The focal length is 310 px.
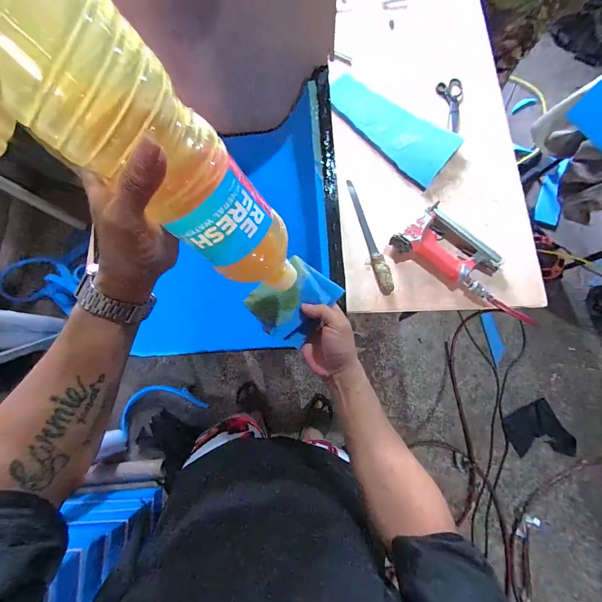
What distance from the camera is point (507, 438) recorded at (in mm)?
1225

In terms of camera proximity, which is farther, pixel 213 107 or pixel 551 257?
pixel 551 257

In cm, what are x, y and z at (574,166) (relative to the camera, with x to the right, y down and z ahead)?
(93.0, -45.5, 104.3)

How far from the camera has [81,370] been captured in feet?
0.78

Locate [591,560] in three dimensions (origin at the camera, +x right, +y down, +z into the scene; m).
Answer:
(1.047, 0.936, 1.107)

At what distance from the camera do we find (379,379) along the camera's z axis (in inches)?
51.40

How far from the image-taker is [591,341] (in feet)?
4.03

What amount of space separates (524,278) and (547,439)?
3.140 ft

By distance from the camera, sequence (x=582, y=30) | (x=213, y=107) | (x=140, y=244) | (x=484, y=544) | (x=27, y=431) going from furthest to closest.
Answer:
1. (x=582, y=30)
2. (x=484, y=544)
3. (x=213, y=107)
4. (x=27, y=431)
5. (x=140, y=244)

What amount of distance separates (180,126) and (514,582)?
1672 mm

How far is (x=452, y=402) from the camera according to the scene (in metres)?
1.26

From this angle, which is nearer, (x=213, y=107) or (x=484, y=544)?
(x=213, y=107)

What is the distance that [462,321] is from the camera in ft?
4.12

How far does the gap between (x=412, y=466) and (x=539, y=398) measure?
4.213ft

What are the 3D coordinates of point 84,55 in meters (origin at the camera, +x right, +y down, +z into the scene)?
(-0.099, -0.112, 0.140)

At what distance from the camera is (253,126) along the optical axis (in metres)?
0.67

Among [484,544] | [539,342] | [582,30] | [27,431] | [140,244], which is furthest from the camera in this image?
[582,30]

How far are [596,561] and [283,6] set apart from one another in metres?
1.91

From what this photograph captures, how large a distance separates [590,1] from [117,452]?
3153 millimetres

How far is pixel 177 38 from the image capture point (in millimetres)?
509

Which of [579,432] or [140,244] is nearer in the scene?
[140,244]

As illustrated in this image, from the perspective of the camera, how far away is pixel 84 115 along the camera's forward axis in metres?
0.15

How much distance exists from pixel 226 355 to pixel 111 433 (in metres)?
0.54
